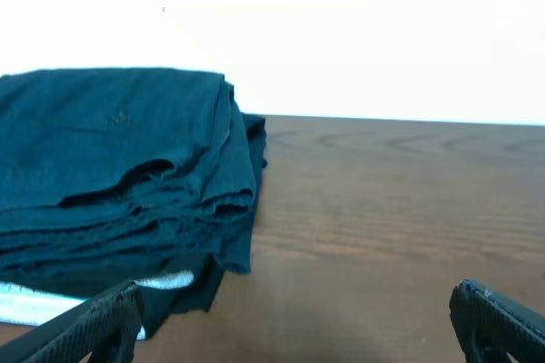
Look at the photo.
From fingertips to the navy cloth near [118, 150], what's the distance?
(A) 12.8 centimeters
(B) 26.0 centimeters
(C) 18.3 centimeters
B
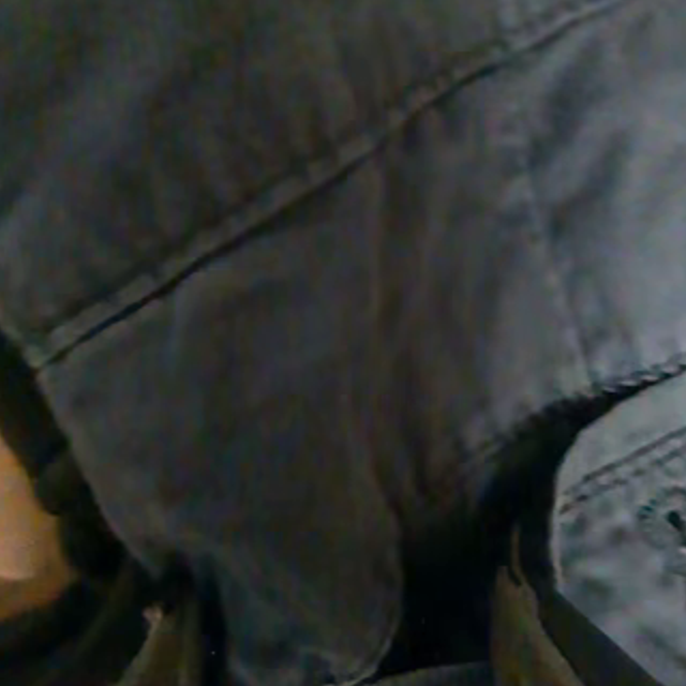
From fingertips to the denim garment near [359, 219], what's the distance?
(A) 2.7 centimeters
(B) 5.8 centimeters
B
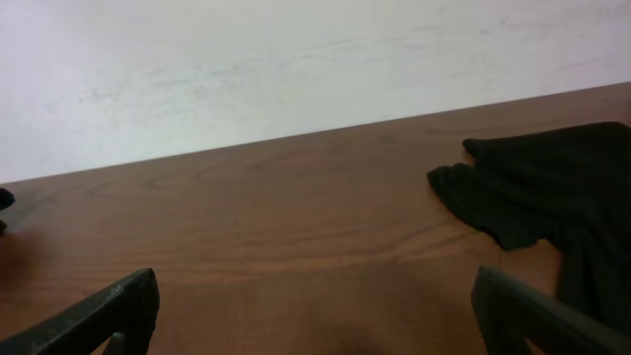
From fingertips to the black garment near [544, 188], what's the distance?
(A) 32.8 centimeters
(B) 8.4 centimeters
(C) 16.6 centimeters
A
